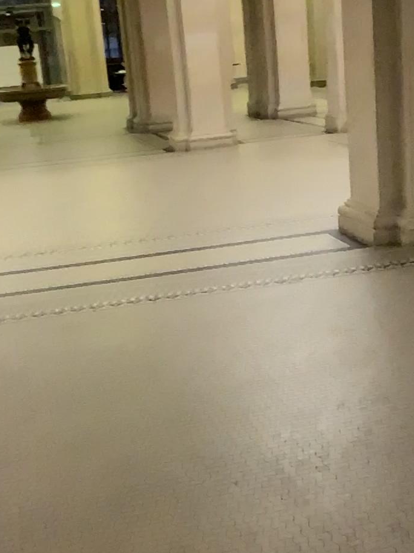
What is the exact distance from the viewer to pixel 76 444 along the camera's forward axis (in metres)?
4.08

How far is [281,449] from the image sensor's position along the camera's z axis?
3836 millimetres

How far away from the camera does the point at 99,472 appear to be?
3.78 meters

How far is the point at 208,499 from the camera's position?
3465 mm
